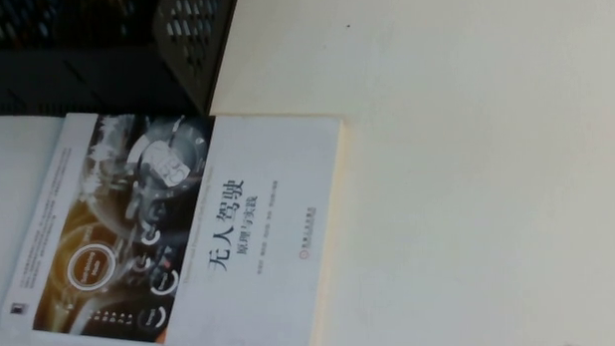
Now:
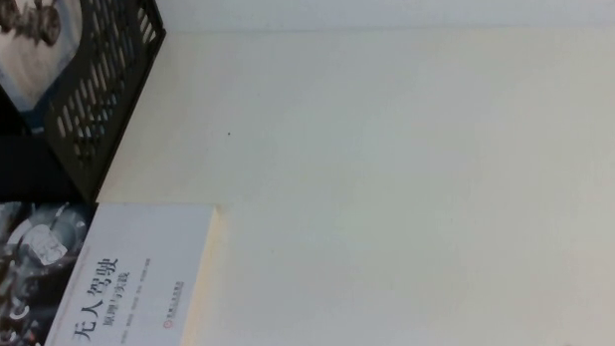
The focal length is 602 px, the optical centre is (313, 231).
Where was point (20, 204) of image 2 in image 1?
[133, 118]
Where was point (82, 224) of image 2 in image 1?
[201, 141]
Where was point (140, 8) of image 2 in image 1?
out of view
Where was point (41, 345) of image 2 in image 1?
[177, 273]
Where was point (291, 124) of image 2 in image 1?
[421, 10]
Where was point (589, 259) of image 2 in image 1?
out of view
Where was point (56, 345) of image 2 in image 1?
[192, 273]
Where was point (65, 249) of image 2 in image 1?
[187, 169]
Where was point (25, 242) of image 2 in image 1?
[145, 161]
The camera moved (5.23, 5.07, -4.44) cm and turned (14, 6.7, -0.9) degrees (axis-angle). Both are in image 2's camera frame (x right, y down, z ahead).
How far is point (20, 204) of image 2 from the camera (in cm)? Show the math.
In image 1: (133, 118)
Lens distortion: small
Without the rotation = (133, 118) rotated by (-14, -6.7, 0.9) degrees = (57, 262)
Disparity in y = 262 - 204 = 58 px
Pixels from centre = 262 - 231 = 31 px
Depth = (focal length * move down - pixels from centre * move ahead) / disparity = (602 * 5.07 - 31 * (-4.44)) / 58 = (3052.14 - (-137.64)) / 58 = 3189.78 / 58 = 55.0 cm
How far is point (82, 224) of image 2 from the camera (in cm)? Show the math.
In image 1: (201, 141)
Lens distortion: small
Without the rotation = (201, 141) rotated by (-14, -6.7, 0.9) degrees = (127, 286)
Disparity in y = 286 - 224 = 62 px
Pixels from centre = 286 - 231 = 55 px
Depth = (focal length * move down - pixels from centre * move ahead) / disparity = (602 * 5.07 - 55 * (-4.44)) / 62 = (3052.14 - (-244.2)) / 62 = 3296.34 / 62 = 53.2 cm
